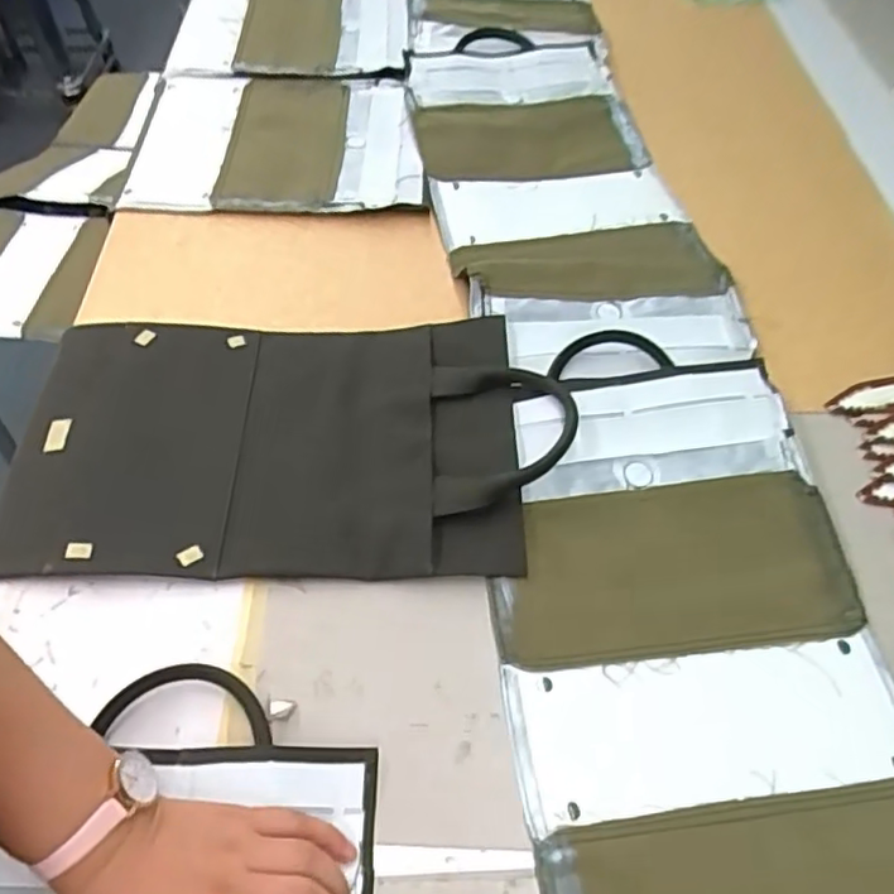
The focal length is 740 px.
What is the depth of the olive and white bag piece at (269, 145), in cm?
80.8
